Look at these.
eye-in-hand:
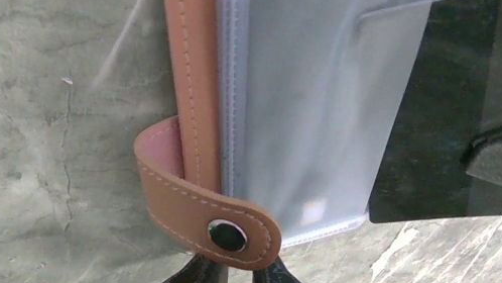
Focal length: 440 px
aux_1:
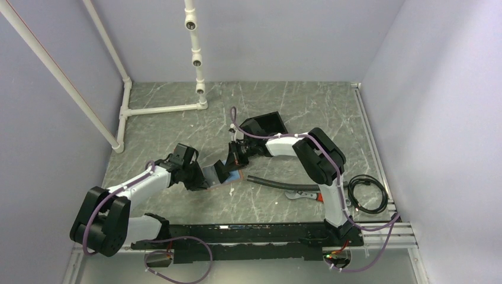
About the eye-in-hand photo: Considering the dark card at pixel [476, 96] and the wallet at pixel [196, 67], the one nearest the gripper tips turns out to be the wallet.
